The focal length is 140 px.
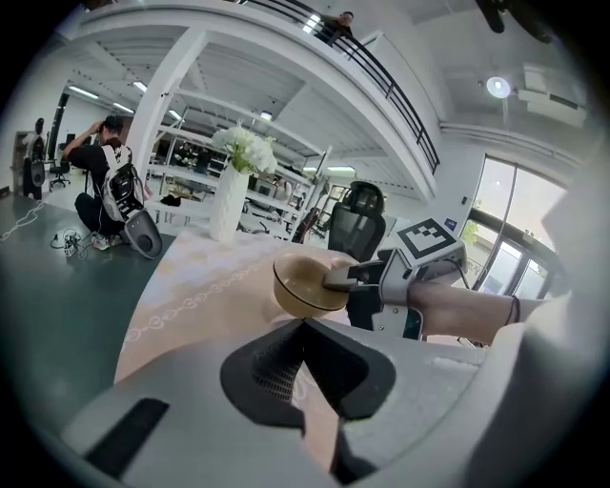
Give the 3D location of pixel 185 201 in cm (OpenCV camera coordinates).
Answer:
(-157.6, -59.7, 158.8)

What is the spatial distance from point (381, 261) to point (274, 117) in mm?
3863

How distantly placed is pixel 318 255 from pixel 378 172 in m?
4.297

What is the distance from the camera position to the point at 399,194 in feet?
12.273

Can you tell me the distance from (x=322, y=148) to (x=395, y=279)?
15.124 ft

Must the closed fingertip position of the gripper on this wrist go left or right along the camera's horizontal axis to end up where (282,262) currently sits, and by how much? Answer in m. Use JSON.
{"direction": "left", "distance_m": 0.038}

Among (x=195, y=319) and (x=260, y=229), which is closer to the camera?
(x=195, y=319)

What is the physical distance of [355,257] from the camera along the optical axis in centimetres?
77.1

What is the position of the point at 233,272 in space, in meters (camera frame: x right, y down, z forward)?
(-0.133, 0.051, 0.260)

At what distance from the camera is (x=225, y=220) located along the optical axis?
1.050 ft

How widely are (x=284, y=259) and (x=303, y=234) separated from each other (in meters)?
2.303

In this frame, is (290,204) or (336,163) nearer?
(290,204)

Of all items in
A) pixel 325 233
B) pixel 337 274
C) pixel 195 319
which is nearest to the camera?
pixel 195 319

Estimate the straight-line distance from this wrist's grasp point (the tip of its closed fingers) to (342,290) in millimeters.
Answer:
104

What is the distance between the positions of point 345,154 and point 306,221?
238.4cm

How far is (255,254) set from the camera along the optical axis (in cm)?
35.8

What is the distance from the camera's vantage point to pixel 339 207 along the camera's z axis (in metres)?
0.930

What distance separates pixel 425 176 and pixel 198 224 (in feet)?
13.016

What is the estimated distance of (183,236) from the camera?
28.2cm

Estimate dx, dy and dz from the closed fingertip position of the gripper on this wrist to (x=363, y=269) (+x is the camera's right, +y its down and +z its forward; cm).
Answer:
(7.3, -2.2, 7.2)

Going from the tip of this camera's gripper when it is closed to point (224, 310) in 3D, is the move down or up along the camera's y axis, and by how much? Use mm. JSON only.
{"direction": "down", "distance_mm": 36}

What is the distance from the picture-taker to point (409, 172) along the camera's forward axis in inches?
90.36

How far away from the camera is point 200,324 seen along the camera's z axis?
140mm

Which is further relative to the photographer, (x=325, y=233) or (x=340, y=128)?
(x=325, y=233)

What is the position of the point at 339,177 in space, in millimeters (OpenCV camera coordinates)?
(1388, -2542, 5001)

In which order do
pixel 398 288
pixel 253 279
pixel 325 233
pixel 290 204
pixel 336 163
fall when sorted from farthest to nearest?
pixel 325 233 > pixel 336 163 > pixel 290 204 > pixel 253 279 > pixel 398 288

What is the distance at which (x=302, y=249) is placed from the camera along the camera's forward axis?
541mm
